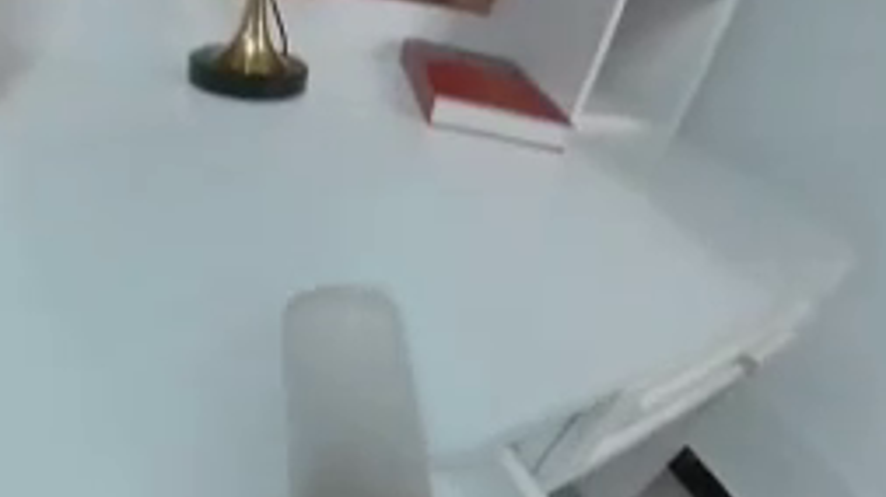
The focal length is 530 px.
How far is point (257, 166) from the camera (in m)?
0.417
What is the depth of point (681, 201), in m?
0.588
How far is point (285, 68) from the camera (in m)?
0.546
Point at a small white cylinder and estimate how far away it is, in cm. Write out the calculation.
Pixel: (351, 428)
Edges: (288, 474), (430, 457)
Span in the image = sqrt((430 - 288)^2 + (474 - 457)^2) = 143 px
True span ≈ 3.3 cm
Depth = focal length * true span / span in the image = 530 * 3.3 / 143 = 12.2 cm
